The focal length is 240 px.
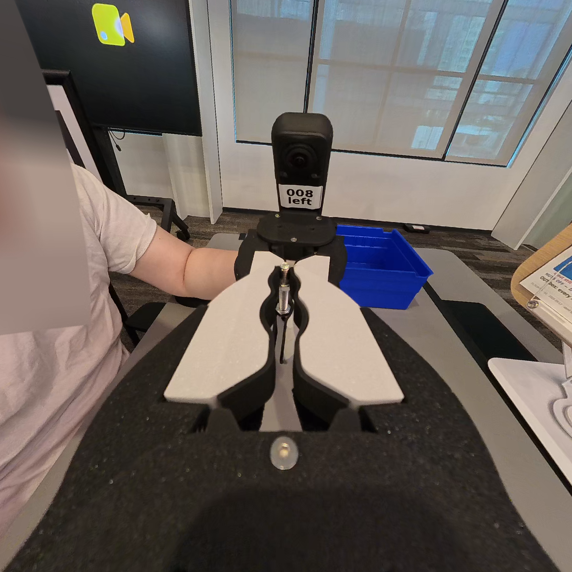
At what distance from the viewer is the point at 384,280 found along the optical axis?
0.462 m

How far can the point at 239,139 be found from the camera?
8.353 feet

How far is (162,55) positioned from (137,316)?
1.377 meters

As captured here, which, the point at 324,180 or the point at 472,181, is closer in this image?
the point at 324,180

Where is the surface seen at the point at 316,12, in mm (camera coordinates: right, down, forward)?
(259, -2299, 2019)

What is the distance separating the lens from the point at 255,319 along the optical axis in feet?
0.289

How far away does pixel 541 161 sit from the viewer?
245.3cm

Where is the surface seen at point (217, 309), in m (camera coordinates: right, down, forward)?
(-0.026, 0.009, 0.092)

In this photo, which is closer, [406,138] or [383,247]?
[383,247]

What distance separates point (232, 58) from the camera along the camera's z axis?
7.052ft

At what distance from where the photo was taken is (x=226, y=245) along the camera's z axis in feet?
2.296

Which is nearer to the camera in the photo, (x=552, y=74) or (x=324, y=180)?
(x=324, y=180)

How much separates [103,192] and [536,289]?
641 mm

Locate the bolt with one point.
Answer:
(283, 278)

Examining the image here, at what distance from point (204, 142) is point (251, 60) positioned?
0.871m

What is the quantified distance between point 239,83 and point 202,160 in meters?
0.786

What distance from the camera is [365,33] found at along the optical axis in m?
2.086

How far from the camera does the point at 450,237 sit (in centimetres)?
284.0
